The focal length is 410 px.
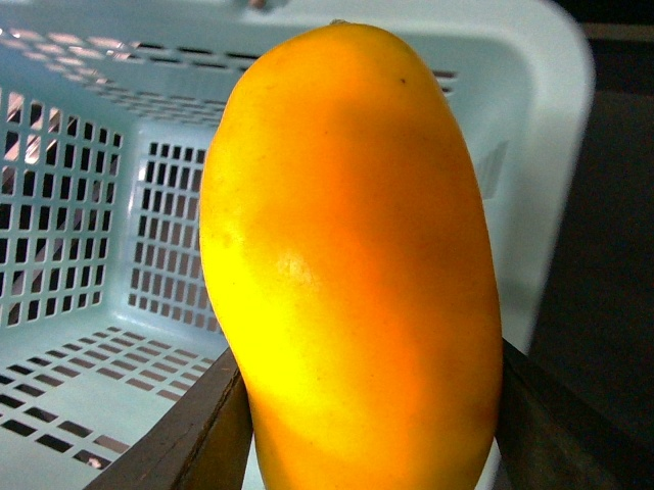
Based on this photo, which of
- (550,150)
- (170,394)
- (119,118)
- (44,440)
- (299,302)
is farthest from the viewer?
(119,118)

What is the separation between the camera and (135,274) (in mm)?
396

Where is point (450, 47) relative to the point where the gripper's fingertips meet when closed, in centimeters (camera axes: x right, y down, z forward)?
(3.5, -9.3, 4.0)

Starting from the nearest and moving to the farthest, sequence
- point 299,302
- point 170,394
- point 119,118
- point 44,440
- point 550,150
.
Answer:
1. point 299,302
2. point 550,150
3. point 44,440
4. point 170,394
5. point 119,118

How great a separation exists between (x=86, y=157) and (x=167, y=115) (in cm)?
7.5

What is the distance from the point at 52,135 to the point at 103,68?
0.08m

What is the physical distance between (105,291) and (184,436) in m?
0.38

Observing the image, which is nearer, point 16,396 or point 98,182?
point 16,396

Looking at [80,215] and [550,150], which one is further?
[80,215]

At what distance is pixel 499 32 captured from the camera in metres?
0.13

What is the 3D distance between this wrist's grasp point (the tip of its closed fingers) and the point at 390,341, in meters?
0.04

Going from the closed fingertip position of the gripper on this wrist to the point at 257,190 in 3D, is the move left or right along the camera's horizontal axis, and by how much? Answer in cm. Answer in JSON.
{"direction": "left", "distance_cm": 2.0}

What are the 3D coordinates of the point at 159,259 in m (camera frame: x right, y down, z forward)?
(-0.161, 0.009, 0.389)

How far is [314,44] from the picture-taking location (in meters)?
0.07

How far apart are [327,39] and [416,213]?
0.04m

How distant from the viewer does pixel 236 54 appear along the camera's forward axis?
19.1cm

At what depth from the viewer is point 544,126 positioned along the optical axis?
130mm

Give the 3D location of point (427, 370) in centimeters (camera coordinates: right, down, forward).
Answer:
(1.7, 2.0, 6.7)

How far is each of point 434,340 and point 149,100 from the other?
319mm

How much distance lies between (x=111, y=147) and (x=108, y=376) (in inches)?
7.64

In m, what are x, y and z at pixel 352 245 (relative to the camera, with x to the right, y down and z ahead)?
(0.004, -0.001, 0.065)

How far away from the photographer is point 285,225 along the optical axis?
0.07 metres

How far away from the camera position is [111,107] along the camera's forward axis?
0.33 m

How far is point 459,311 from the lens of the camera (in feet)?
0.23

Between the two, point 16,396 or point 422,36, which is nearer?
point 422,36

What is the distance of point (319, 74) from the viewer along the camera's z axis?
0.07 meters

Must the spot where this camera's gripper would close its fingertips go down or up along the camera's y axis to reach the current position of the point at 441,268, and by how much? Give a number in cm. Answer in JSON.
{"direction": "up", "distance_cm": 1.9}
